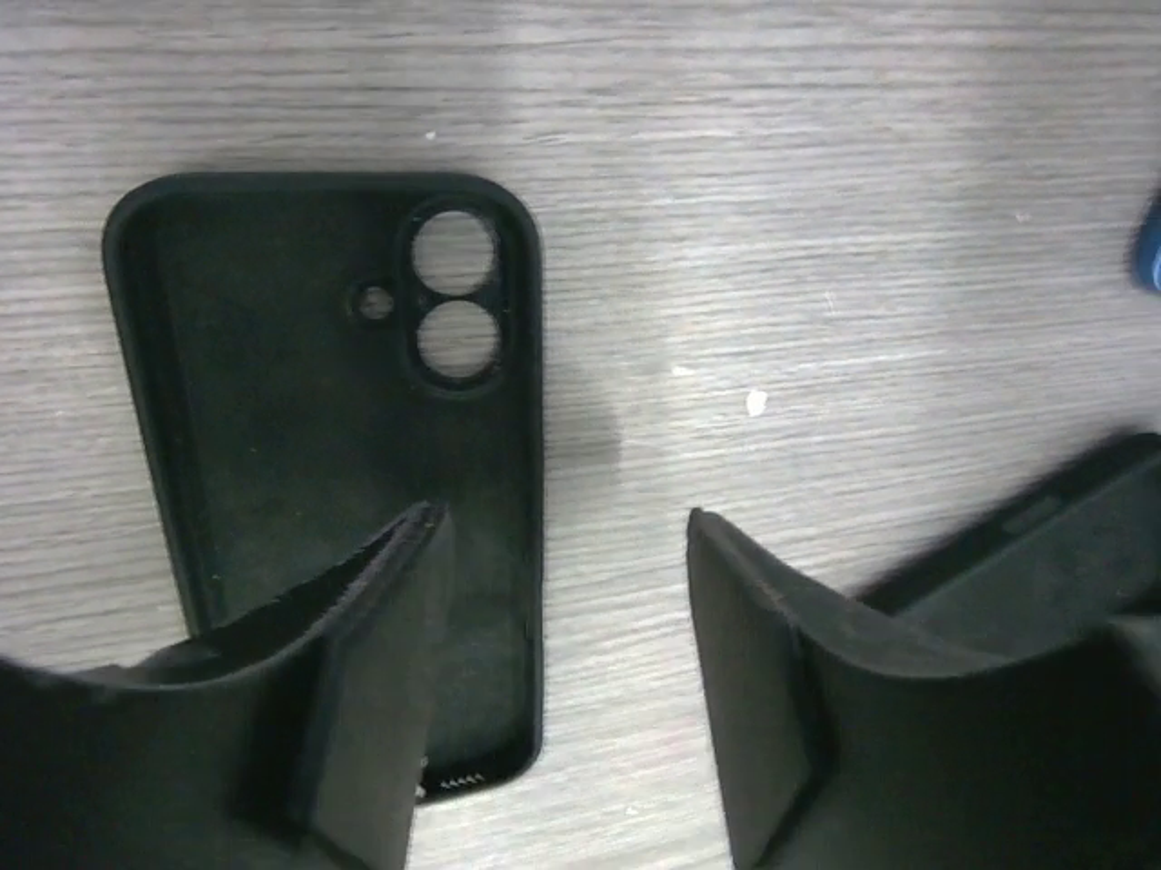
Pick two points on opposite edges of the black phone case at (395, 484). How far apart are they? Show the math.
Actual size ≈ 8.0 cm
Edge pixels: (152, 488), (542, 483)
Size in the image = sqrt((542 - 152)^2 + (488 - 483)^2) = 390 px
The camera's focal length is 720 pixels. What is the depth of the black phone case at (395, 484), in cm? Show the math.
Distance = focal length * actual size / size in the image = 720 * 8.0 / 390 = 14.8 cm
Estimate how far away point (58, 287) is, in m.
0.126
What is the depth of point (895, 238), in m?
0.168
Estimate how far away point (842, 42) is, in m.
0.147
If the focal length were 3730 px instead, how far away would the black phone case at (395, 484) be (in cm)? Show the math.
Distance = focal length * actual size / size in the image = 3730 * 8.0 / 390 = 76.5 cm
